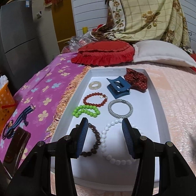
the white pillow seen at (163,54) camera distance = 0.339 meters.
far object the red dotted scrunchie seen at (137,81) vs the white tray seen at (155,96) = The red dotted scrunchie.
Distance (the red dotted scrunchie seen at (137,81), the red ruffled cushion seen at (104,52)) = 0.238 meters.
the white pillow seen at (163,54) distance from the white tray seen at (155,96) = 0.310 meters.
